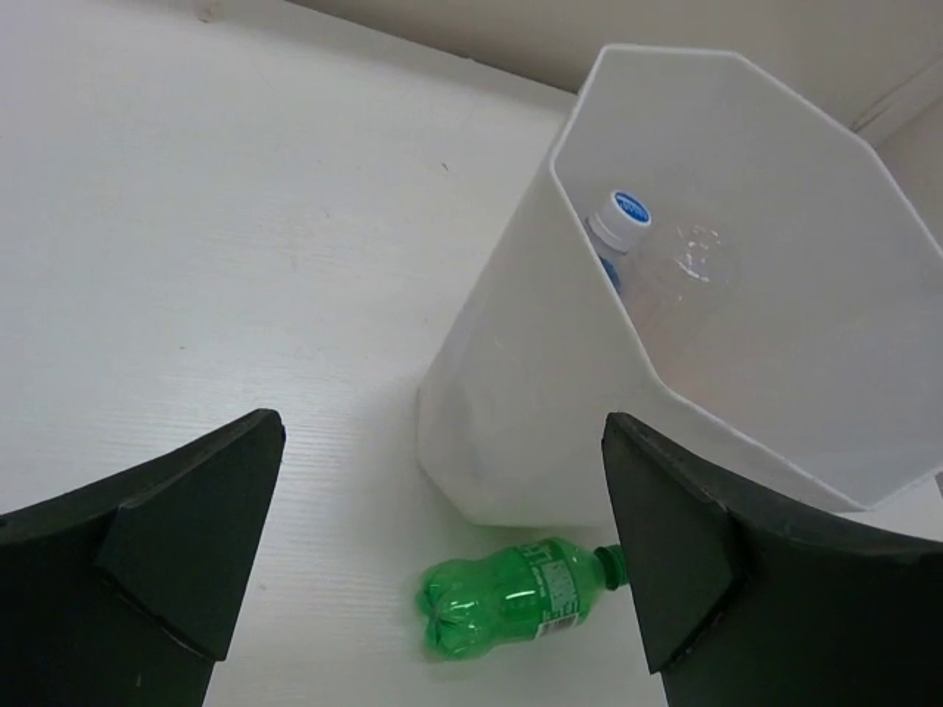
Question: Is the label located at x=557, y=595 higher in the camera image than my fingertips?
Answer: no

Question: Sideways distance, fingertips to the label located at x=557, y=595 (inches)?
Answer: 2.7 in to the right

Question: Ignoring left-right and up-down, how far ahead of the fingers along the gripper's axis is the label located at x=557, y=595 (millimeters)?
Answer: ~38 mm

